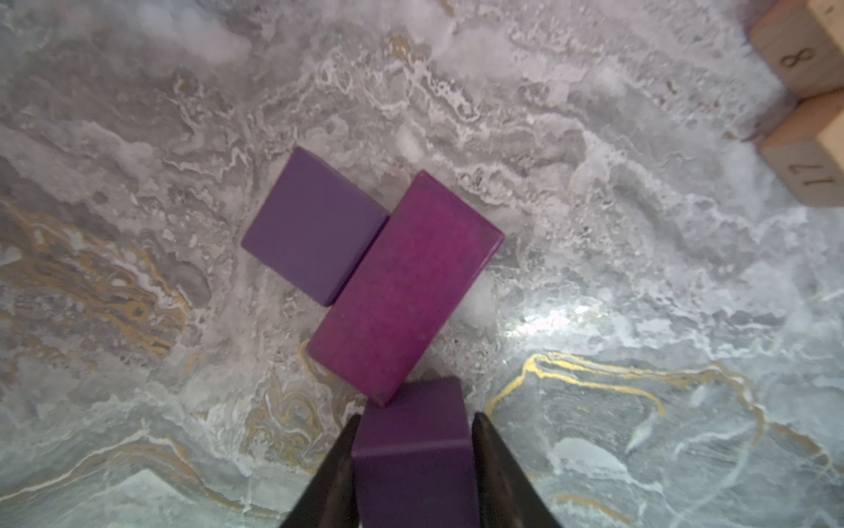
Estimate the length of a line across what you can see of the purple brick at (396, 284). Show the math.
Real size ≈ 2.8 cm
Opposite edges: (362, 260), (446, 319)
Size in pixels = sqrt((446 - 362)^2 + (319 - 260)^2) = 103 px
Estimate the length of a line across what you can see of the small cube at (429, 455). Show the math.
Real size ≈ 2.9 cm
Opposite edges: (353, 463), (472, 451)
Size in pixels = sqrt((472 - 353)^2 + (463 - 451)^2) = 120 px
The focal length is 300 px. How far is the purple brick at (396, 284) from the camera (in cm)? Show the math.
Distance = focal length * real size / size in pixels = 300 * 2.8 / 103 = 8.2 cm
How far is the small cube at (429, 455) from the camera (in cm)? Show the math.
Distance = focal length * real size / size in pixels = 300 * 2.9 / 120 = 7.2 cm
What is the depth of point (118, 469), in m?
0.108
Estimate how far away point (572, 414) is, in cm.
10.2
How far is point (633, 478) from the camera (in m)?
0.105
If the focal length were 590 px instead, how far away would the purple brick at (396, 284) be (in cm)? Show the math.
Distance = focal length * real size / size in pixels = 590 * 2.8 / 103 = 16.0 cm
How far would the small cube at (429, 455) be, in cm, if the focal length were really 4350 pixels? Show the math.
Distance = focal length * real size / size in pixels = 4350 * 2.9 / 120 = 105.1 cm
